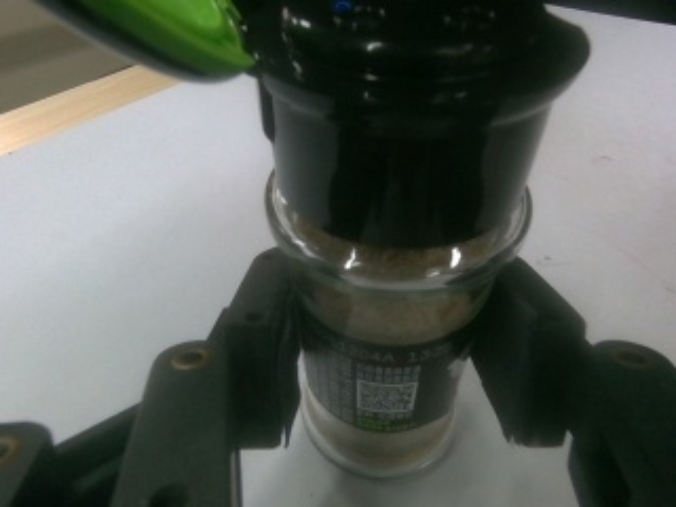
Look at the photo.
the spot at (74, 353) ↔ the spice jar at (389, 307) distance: 123 millimetres
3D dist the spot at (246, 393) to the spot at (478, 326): 43 millimetres
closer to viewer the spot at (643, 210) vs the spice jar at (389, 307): the spice jar at (389, 307)
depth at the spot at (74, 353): 145 millimetres
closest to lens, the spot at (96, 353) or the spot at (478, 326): the spot at (478, 326)
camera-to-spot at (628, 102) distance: 262 millimetres
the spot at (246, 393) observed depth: 72 millimetres
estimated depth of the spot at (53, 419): 129 millimetres
